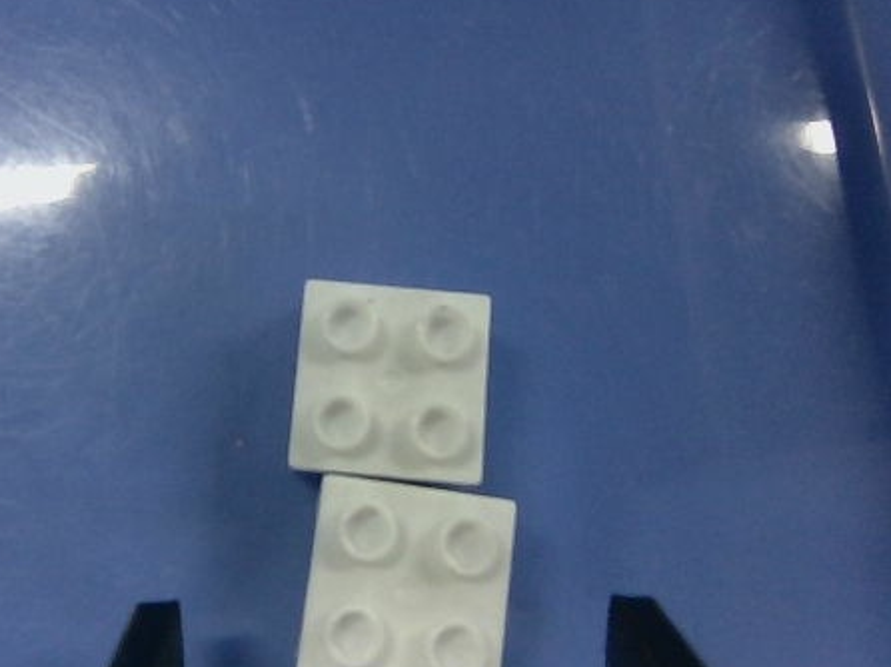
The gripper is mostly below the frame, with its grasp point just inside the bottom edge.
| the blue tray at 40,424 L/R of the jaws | Left |
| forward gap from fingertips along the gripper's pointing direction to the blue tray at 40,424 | 16 mm |
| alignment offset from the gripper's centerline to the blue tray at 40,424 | Left by 64 mm, up by 34 mm |
